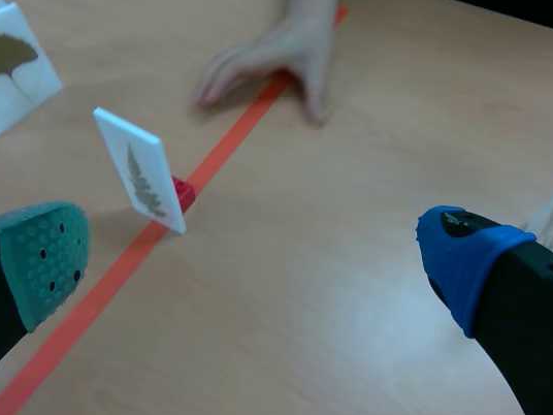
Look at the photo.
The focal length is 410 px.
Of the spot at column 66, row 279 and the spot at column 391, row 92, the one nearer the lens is the spot at column 66, row 279.
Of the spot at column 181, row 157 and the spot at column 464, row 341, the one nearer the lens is the spot at column 464, row 341.
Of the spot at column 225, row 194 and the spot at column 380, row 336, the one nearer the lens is the spot at column 380, row 336.
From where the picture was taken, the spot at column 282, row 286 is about 0.337 meters away.
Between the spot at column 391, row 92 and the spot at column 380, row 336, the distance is 0.283 meters.
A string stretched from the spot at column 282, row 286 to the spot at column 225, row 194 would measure 0.107 meters.
